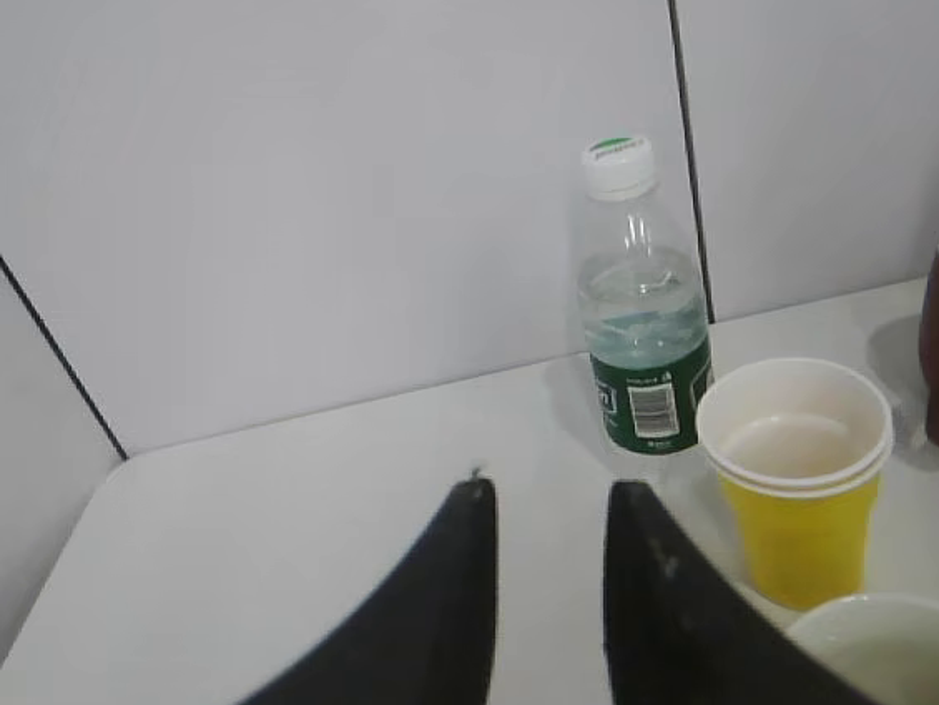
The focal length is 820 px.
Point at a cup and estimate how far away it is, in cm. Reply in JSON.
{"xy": [795, 433], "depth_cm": 34.7}
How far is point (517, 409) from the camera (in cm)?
48.8
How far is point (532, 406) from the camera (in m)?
0.49
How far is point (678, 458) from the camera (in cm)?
39.8
